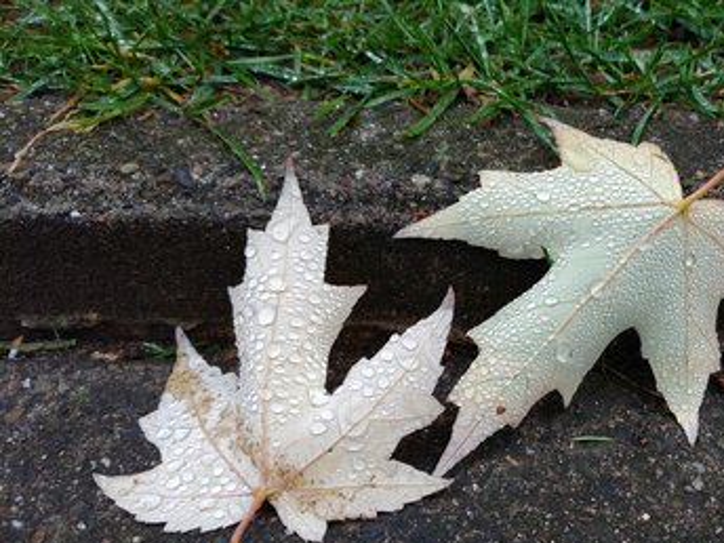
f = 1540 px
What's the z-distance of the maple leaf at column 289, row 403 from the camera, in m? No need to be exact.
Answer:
0.43 meters.
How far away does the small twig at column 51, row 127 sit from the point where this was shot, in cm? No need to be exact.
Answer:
Depth: 48 centimeters.
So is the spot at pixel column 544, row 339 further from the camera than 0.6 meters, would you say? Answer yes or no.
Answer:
No
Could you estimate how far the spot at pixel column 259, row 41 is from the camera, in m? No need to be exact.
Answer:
It's 0.51 meters away.
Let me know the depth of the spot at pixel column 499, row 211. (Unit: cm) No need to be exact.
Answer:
44 centimeters from the camera.
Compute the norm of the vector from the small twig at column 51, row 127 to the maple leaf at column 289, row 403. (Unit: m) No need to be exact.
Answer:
That's roughly 0.12 meters.
